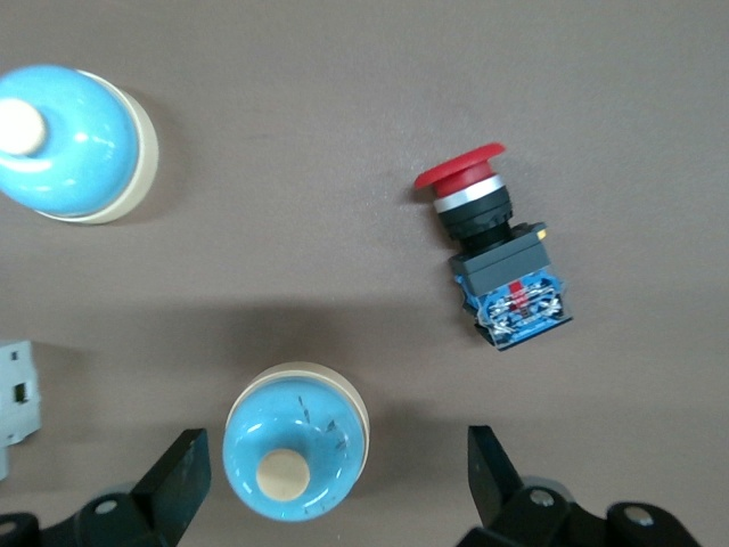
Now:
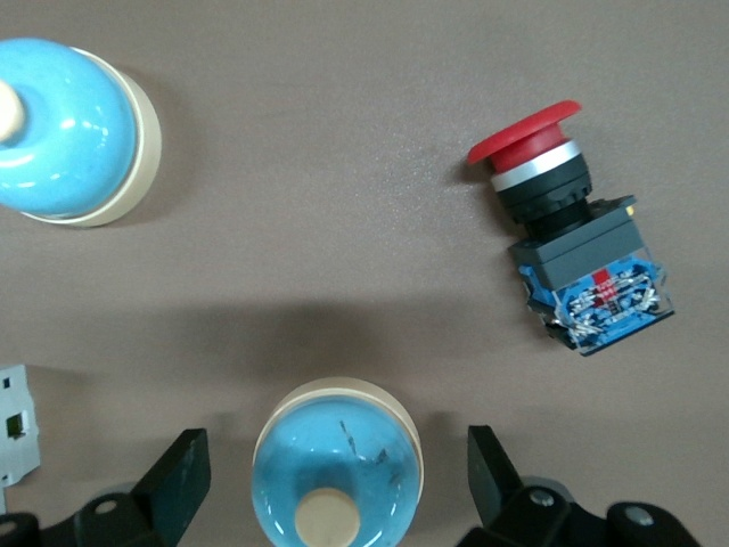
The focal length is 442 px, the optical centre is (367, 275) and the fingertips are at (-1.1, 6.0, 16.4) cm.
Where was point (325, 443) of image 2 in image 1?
[285, 414]
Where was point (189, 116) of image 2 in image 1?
[183, 134]
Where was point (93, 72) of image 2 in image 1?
[104, 96]
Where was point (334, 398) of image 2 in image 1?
[295, 378]
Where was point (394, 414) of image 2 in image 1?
[345, 393]
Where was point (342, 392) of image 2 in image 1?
[302, 374]
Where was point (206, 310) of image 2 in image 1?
[191, 300]
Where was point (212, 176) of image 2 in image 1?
[201, 185]
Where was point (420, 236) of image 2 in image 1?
[376, 246]
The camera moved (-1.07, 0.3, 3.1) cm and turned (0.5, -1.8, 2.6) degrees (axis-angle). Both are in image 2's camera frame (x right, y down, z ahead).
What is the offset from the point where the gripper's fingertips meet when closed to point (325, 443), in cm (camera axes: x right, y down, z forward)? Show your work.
In image 1: (285, 414)
Lens distortion: small
With the camera's turn undone = (285, 414) rotated by (-0.5, 1.8, -2.6) degrees = (306, 421)
Shift in y = 421 - 443 = -22 px
Pixels from centre = 421 - 275 = 146 px
Depth = (focal length * move down - pixels from centre * move ahead) / shift = (442 * 0.3 - 146 * 3.1) / (-22) = (132.6 - 452.6) / (-22) = -320 / (-22) = 14.5 cm
Right of the camera = (x - centre x) * depth / focal length = (325 - 367) * 14.5 / 442 = -1.4 cm
Down from the camera = (y - centre y) * depth / focal length = (443 - 275) * 14.5 / 442 = 5.5 cm
Offset = (right, down, depth) - fingertips = (-1.4, 5.5, 14.5) - (-1.1, 6.0, 16.4) = (-0.3, -0.5, -1.9) cm
Between the fingers? yes
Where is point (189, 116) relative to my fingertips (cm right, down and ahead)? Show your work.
In image 1: (183, 134)
Lens distortion: small
With the camera's turn undone = (183, 134) rotated by (-0.5, 1.8, -2.6) degrees = (194, 148)
Shift in y = 148 - 116 = 32 px
Pixels from centre = 148 - 275 = -127 px
Depth = (focal length * move down - pixels from centre * move ahead) / shift = (442 * 0.3 - (-127) * 3.1) / 32 = (132.6 - (-393.7)) / 32 = 526.3 / 32 = 16.4 cm
Right of the camera = (x - centre x) * depth / focal length = (189 - 367) * 16.4 / 442 = -6.6 cm
Down from the camera = (y - centre y) * depth / focal length = (116 - 275) * 16.4 / 442 = -5.9 cm
Offset = (right, down, depth) - fingertips = (-6.6, -5.9, 16.4) - (-1.1, 6.0, 16.4) = (-5.5, -11.9, 0.0) cm
Between the fingers? no
